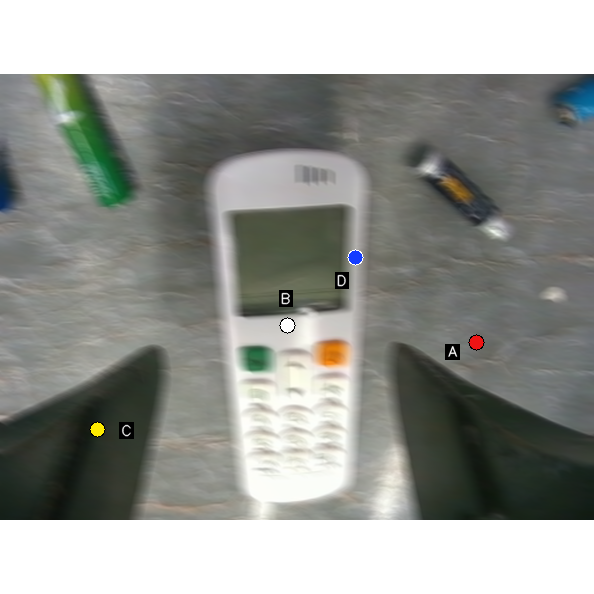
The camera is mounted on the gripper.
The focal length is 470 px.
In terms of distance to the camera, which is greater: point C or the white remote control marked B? It's the white remote control marked B.
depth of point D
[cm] The camera is 15.0 centimeters from point D.
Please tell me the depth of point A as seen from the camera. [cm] Depth: 19.9 centimeters.
